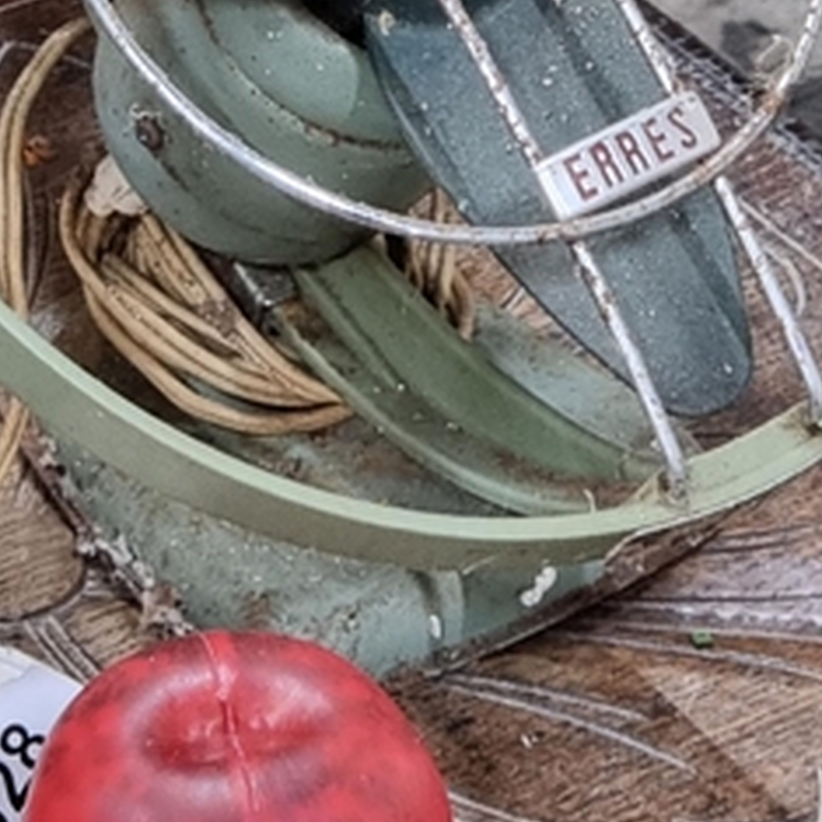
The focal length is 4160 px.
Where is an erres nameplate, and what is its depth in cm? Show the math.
Pixel: (627, 155)
Edges: (547, 197), (708, 117)
Apparent size = sqrt((708 - 547)**2 + (197 - 117)**2) = 180 px
Actual size ~ 3.5 cm
Distance = focal length * actual size / apparent size = 4160 * 3.5 / 180 = 80.9 cm
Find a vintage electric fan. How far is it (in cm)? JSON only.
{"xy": [393, 5], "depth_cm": 83.3}
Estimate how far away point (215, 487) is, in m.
0.769
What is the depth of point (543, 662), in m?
0.898
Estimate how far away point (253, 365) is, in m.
0.917
